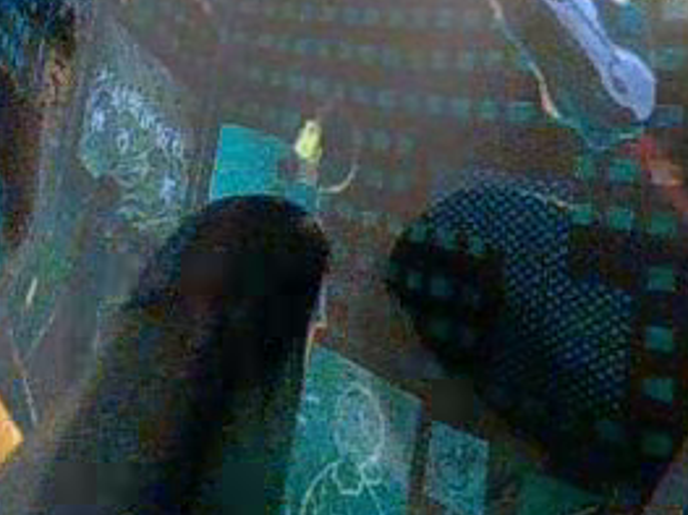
- Which is nearer to the camera, would you say: the point at (443, 111) or the point at (142, 53)?
- The point at (443, 111).
- Work out whether the point at (299, 1) or the point at (495, 58) is the more distant one.
- The point at (299, 1).
- distance camera the point at (459, 401)
- 10.4 centimetres.
- What's the z-distance of the point at (396, 330) from the camera?
- 11.0 centimetres.
- Depth reading at the point at (330, 458)?
- 12.0 centimetres.
- Between the point at (142, 53) and the point at (330, 458), how far is it?
- 6.2 centimetres.
